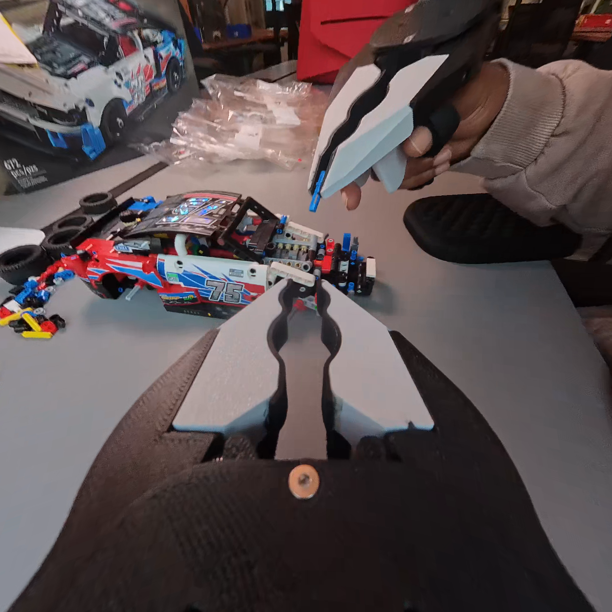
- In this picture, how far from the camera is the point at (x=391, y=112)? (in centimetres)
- Looks like 14.3 centimetres.
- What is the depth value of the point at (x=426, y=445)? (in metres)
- Roughly 0.060 metres from the viewpoint.
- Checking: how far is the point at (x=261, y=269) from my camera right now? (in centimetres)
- About 20.6 centimetres from the camera.
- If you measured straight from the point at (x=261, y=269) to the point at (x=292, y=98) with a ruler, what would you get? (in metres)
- Straight line: 0.454 metres.
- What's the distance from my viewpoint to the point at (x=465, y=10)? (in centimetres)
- It's about 14.9 centimetres away.
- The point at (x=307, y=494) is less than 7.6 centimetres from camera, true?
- Yes
